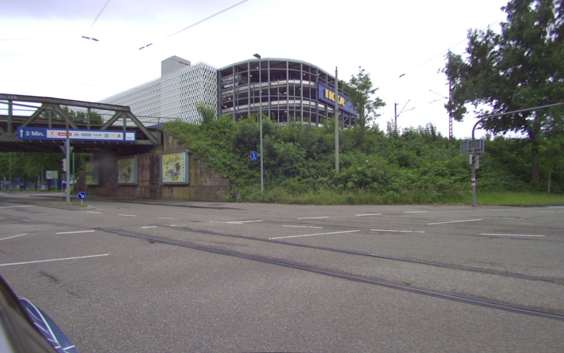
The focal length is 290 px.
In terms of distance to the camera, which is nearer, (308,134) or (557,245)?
(557,245)

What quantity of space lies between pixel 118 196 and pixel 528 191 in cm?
3967

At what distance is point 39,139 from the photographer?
2494 cm

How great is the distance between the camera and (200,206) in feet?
65.6

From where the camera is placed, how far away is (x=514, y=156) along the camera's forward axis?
117ft

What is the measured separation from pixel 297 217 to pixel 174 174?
1549 centimetres

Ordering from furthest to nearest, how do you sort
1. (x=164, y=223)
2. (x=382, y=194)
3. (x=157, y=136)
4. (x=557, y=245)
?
1. (x=157, y=136)
2. (x=382, y=194)
3. (x=164, y=223)
4. (x=557, y=245)

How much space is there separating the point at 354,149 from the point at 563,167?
79.9ft

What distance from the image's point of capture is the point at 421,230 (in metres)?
8.52

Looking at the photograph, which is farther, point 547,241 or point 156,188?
point 156,188

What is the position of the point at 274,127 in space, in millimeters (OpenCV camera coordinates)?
(-301, -4098, 25925)

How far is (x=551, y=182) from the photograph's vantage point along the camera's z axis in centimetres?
2984

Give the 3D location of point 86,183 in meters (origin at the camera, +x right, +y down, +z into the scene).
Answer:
(-23.36, 0.93, 35.80)

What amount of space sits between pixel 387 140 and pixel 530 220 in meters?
17.9

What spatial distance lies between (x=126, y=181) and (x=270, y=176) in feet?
55.6

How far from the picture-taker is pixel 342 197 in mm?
18785

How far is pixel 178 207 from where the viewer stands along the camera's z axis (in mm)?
19956

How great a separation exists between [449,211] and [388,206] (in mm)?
3655

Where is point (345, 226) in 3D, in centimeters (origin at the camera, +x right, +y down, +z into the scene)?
(225, 166, 979)

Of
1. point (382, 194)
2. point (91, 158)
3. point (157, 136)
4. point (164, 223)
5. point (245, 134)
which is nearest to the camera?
point (164, 223)

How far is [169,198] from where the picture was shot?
25769mm

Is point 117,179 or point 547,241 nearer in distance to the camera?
point 547,241

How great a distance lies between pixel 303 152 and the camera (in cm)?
2467
